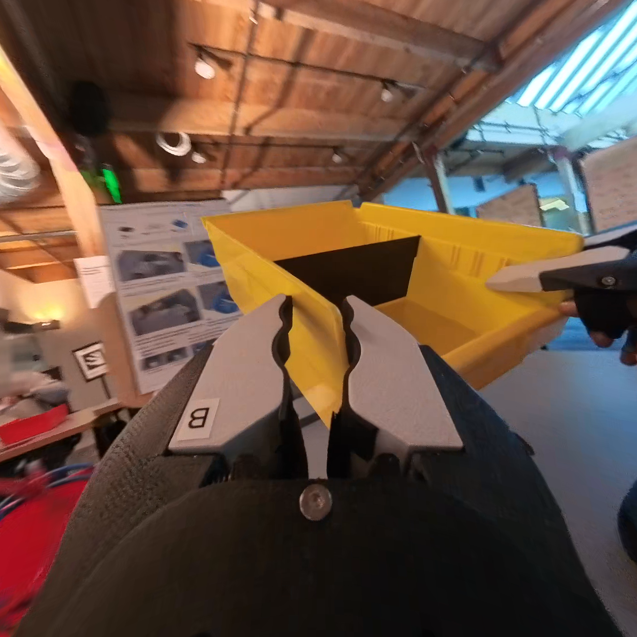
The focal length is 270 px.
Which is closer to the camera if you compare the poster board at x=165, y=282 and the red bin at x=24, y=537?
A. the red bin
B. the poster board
A
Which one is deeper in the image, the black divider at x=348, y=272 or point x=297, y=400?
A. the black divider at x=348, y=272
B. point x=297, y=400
B
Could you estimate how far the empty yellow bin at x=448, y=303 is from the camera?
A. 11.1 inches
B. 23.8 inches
A
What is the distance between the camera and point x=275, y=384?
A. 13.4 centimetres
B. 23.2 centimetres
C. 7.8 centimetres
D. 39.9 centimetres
C
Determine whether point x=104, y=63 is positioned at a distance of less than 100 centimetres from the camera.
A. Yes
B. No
B
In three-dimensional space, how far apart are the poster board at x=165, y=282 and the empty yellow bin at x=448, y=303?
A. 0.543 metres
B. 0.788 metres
A
